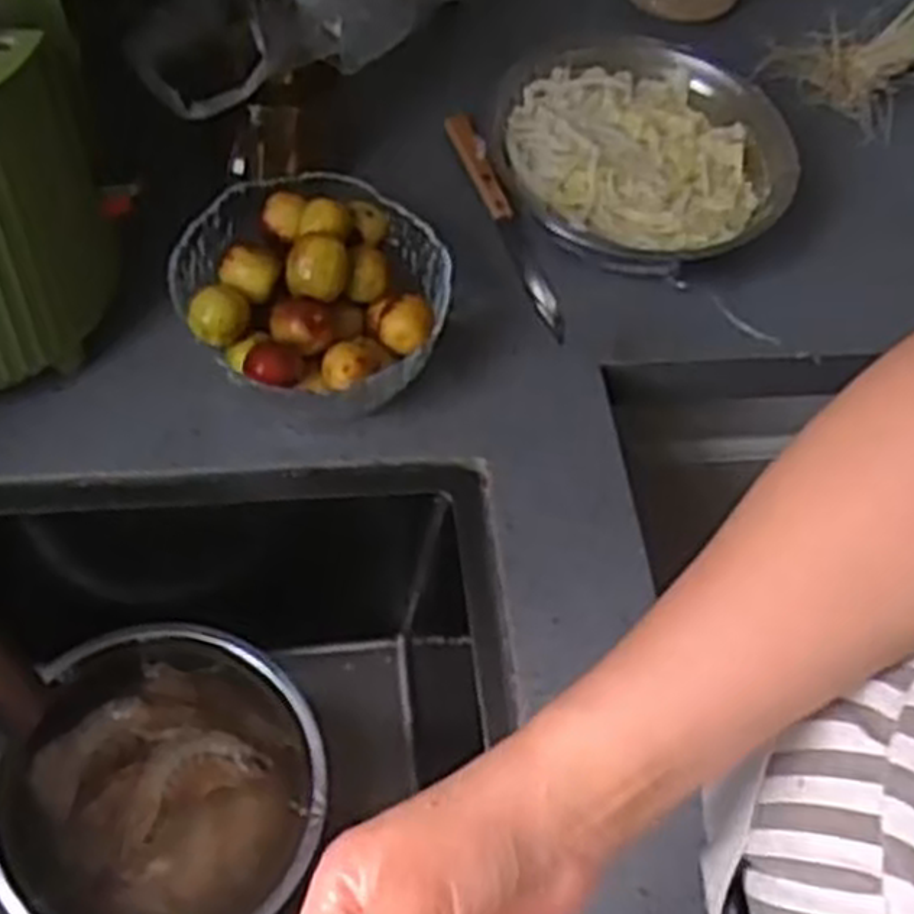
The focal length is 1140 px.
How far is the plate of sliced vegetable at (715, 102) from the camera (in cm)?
78.7
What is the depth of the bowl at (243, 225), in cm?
68.1
